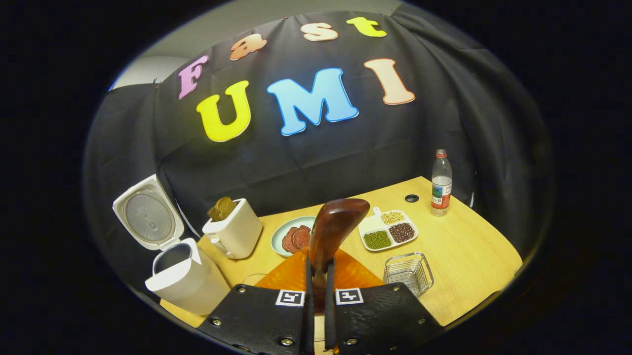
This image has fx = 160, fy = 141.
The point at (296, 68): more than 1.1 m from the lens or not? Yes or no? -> No.
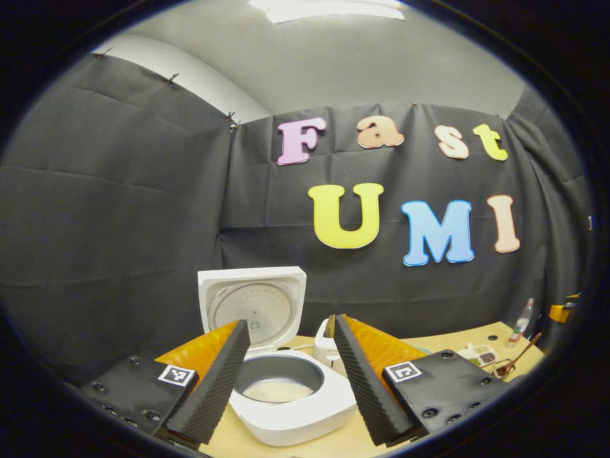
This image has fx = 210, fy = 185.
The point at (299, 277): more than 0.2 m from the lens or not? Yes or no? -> Yes.
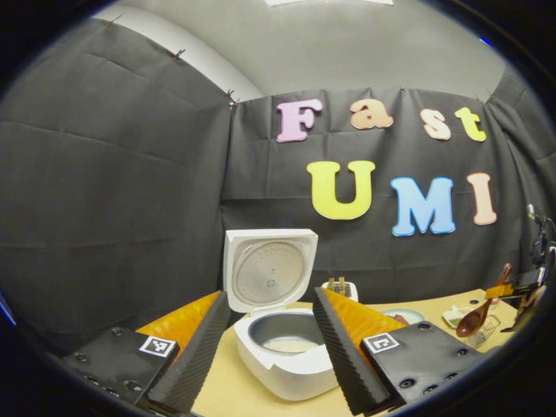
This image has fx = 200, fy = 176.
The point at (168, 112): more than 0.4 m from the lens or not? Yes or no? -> Yes.
